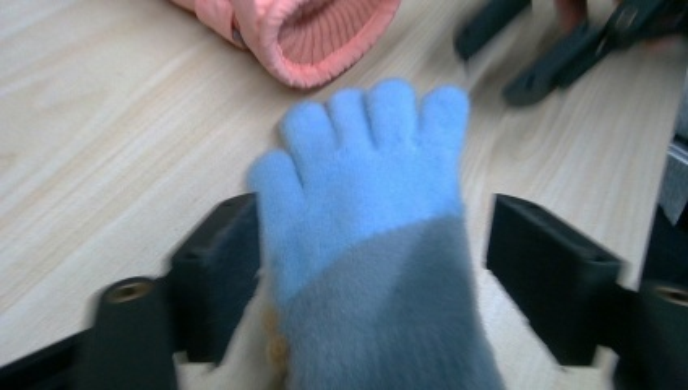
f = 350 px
the surface at 169,247 distance from the blue glove at 365,187: 76 millimetres
depth at the blue glove at 365,187: 131 millimetres
the surface at 169,247 depth value: 129 millimetres
the surface at 396,301 camera range: 91 millimetres
the surface at 448,273 depth value: 100 millimetres
more distant of the surface at 641,124 / the surface at 23,202: the surface at 641,124
true distance the surface at 641,124 to the surface at 23,202: 295 millimetres
spatial distance the surface at 396,301 to the surface at 80,249: 113 millimetres
